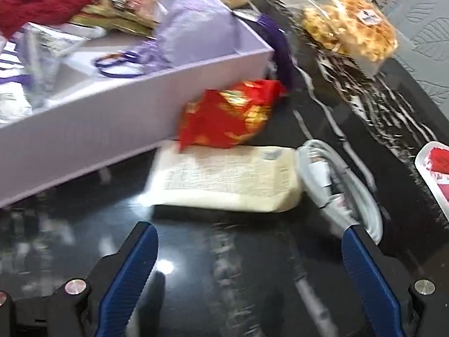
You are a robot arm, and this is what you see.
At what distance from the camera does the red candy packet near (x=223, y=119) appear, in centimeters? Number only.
16.4
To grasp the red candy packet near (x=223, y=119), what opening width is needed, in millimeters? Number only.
33
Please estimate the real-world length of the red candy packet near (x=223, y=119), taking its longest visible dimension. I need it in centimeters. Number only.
5.7
